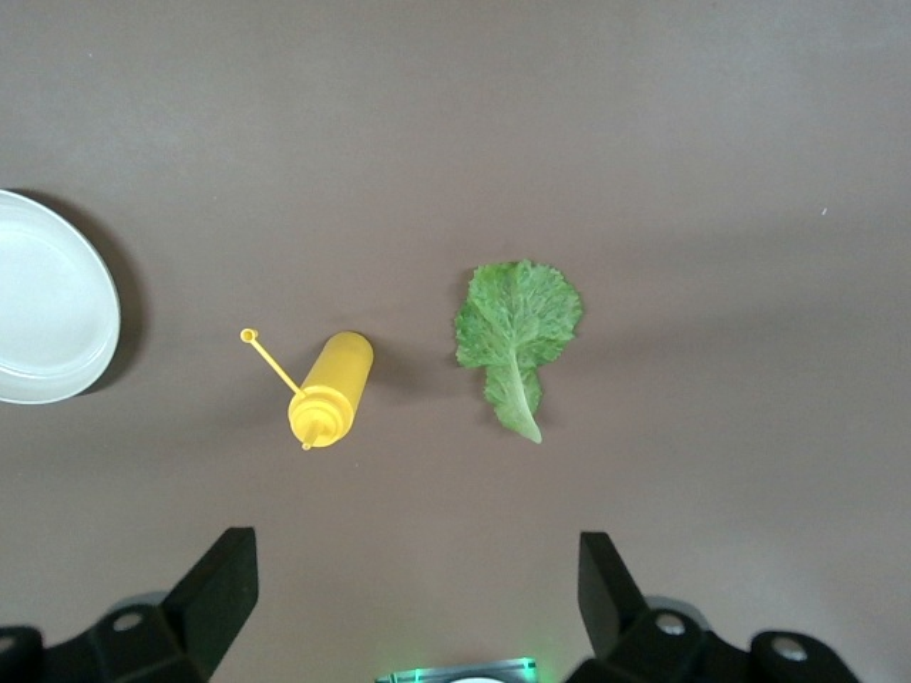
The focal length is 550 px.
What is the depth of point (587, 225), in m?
0.50
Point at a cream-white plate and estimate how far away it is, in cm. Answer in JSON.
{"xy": [59, 295], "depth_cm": 50.4}
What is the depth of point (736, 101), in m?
0.47
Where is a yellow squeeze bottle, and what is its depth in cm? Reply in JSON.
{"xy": [323, 404], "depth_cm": 39.0}
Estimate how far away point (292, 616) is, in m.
0.64
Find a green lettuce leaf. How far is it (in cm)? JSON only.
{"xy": [517, 319], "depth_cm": 50.8}
